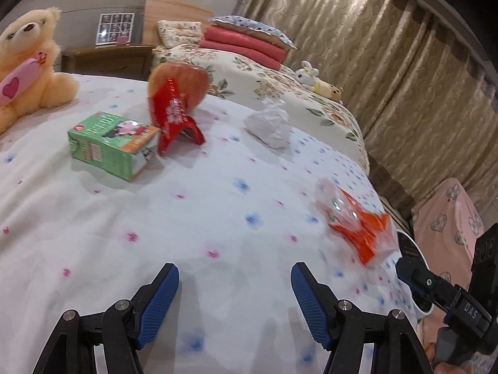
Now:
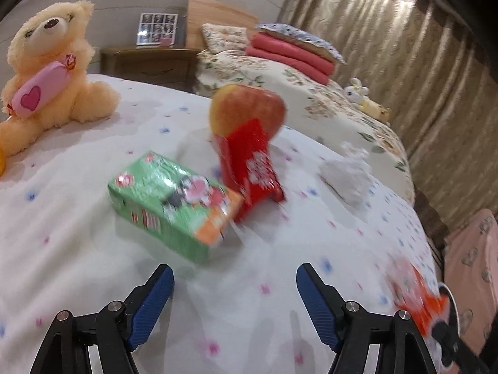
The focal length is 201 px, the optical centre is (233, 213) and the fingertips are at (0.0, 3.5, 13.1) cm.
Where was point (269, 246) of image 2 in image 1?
[188, 169]
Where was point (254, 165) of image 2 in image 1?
[171, 109]
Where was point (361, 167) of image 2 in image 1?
[279, 114]
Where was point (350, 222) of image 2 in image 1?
[272, 160]
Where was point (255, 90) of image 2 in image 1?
[179, 65]
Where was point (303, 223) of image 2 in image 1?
[222, 157]
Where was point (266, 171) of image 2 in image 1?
[178, 111]
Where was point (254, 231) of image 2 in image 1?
[175, 160]
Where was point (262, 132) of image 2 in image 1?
[176, 86]
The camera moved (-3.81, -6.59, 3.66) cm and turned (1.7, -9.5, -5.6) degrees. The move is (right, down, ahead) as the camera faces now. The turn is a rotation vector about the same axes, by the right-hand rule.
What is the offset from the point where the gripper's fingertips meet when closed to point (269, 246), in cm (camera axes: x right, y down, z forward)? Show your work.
Same point in image 1: (188, 169)
Lens distortion: small
Corrected for the turn = (188, 169) rotated by (-1.7, 9.5, 5.6) degrees = (226, 174)
Shift in y = 174 - 246 = -72 px
Pixels from centre = 174 - 213 = -39 px
Depth = (focal length · move down - pixels from centre · move ahead) / shift = (201 · (-6.59) - (-39) · 3.66) / (-72) = (-1324.59 - (-142.74)) / (-72) = -1181.85 / (-72) = 16.4 cm
Right of the camera = (x - centre x) · depth / focal length = (269 - 233) · 16.4 / 201 = 2.9 cm
Down from the camera = (y - centre y) · depth / focal length = (246 - 213) · 16.4 / 201 = 2.7 cm
Offset = (right, down, depth) - fingertips = (2.9, 2.7, 16.4) - (0.0, 3.5, 13.1) = (2.9, -0.8, 3.3) cm
Between the fingers? no
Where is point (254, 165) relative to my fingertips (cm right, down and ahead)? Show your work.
Same point in image 1: (171, 109)
Lens distortion: too large to triangulate
Estimated depth ≈ 14.8 cm
Right of the camera ≈ 1.6 cm
Down from the camera ≈ -3.7 cm
Offset = (right, down, depth) - fingertips = (1.6, -3.7, 14.8) - (0.0, 3.5, 13.1) = (1.6, -7.2, 1.7) cm
Between the fingers? no
